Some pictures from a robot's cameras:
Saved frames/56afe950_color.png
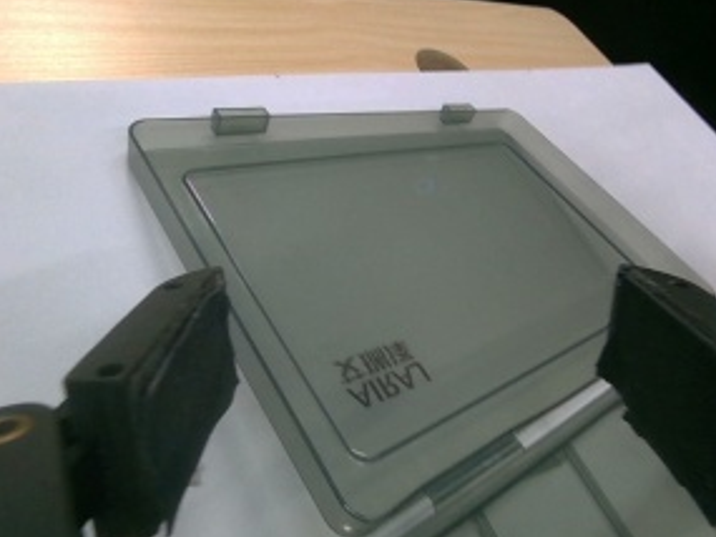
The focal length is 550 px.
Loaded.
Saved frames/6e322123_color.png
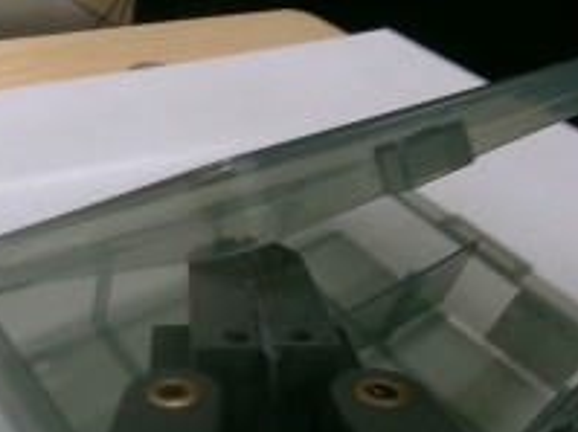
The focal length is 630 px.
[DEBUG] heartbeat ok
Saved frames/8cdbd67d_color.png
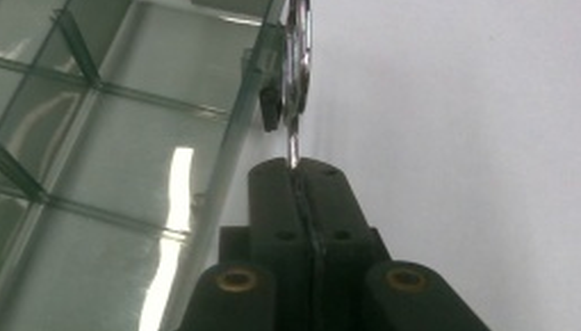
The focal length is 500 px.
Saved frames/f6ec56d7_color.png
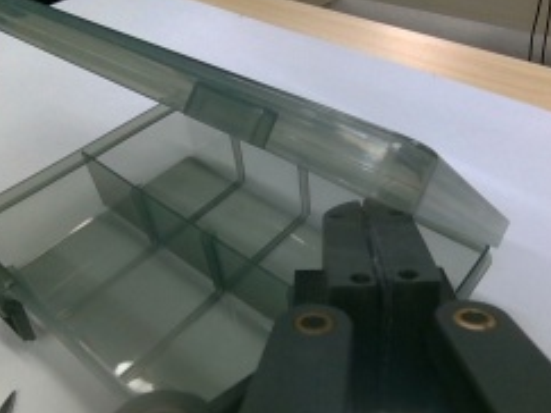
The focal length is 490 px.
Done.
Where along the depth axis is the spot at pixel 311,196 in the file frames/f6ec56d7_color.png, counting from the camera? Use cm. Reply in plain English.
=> In camera coordinates, the spot at pixel 311,196 in the file frames/f6ec56d7_color.png has a depth of 26.0 centimeters.
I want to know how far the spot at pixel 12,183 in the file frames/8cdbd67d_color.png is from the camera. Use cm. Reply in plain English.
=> From where the picture was taken, the spot at pixel 12,183 in the file frames/8cdbd67d_color.png is about 14.6 centimeters away.
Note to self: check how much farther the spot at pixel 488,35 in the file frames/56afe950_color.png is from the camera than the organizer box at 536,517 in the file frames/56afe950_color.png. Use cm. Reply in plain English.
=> The front-to-back separation from the organizer box at 536,517 in the file frames/56afe950_color.png back to the spot at pixel 488,35 in the file frames/56afe950_color.png is 25.0 centimeters.
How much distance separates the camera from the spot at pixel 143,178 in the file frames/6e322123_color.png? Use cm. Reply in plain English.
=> The distance between the lens and the spot at pixel 143,178 in the file frames/6e322123_color.png is 31.5 centimeters.
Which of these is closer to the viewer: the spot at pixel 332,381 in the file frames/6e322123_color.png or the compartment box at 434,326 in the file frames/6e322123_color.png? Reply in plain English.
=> Depth-wise, of the spot at pixel 332,381 in the file frames/6e322123_color.png and the compartment box at 434,326 in the file frames/6e322123_color.png, the nearer is the spot at pixel 332,381 in the file frames/6e322123_color.png.
